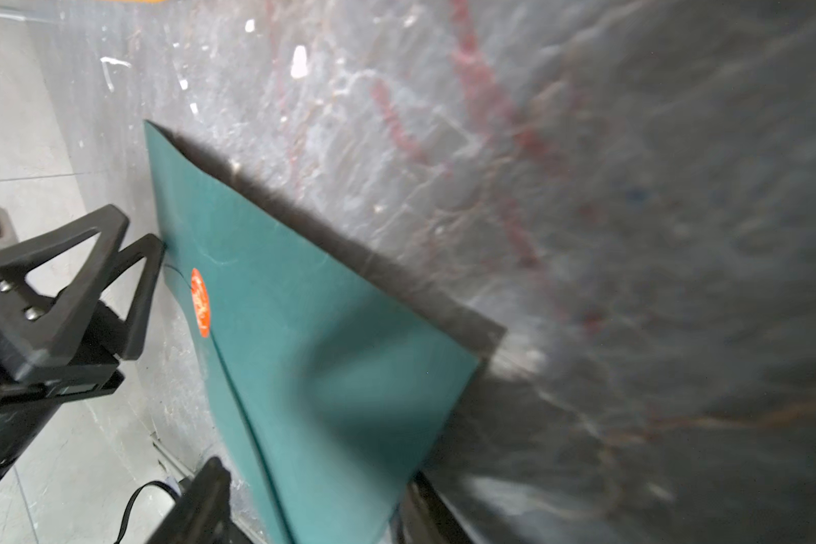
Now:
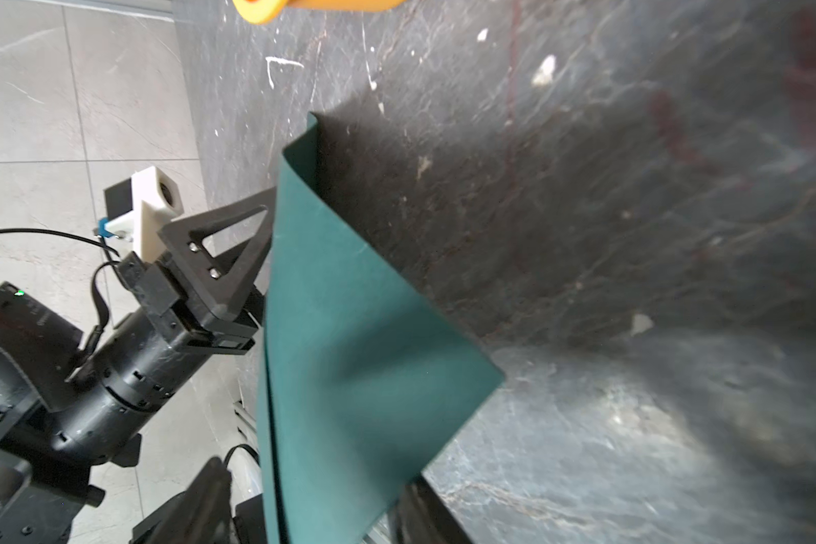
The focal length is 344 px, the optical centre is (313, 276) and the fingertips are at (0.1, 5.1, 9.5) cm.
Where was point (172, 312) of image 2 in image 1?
out of view
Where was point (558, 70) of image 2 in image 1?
[308, 61]
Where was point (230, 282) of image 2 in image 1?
[52, 321]
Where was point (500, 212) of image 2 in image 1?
[295, 214]
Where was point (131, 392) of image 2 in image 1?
out of view
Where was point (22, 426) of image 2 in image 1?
out of view
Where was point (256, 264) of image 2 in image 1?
[88, 295]
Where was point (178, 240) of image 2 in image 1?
out of view
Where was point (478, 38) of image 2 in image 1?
[246, 29]
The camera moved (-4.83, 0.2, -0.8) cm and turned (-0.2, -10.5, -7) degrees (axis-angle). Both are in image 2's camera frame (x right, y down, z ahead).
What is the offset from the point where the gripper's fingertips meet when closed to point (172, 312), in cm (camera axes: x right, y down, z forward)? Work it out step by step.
Match in image 1: out of view, so can't triangulate
Depth ≈ 18.6 cm
Right of the camera = (x - centre x) × depth / focal length = (172 - 313) × 18.6 / 344 = -7.6 cm
Down from the camera = (y - centre y) × depth / focal length = (312 - 276) × 18.6 / 344 = 1.9 cm
Offset = (right, down, depth) - fingertips = (-7.6, 1.9, 18.6) - (0.1, 5.1, 9.5) = (-7.7, -3.2, 9.1) cm
Between the fingers? no
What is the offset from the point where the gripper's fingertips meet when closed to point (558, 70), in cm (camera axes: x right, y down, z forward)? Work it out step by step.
Match in image 1: (308, 61)
Lens distortion: small
Corrected for the turn = (308, 61) rotated by (0.2, 10.5, 7) degrees = (399, 60)
Parallax in x = 399 - 558 = -159 px
Pixels from centre = 399 - 313 = 86 px
Depth = (focal length × move right - pixels from centre × move ahead) / parallax = (344 × (-4.83) - 86 × (-0.8)) / (-159) = (-1661.52 - (-68.8)) / (-159) = -1592.72 / (-159) = 10.0 cm
Right of the camera ≈ 7.2 cm
Down from the camera ≈ -5.6 cm
Offset = (right, down, depth) - fingertips = (7.2, -5.6, 10.0) - (0.1, 5.1, 9.5) = (7.1, -10.7, 0.5) cm
Between the fingers? no
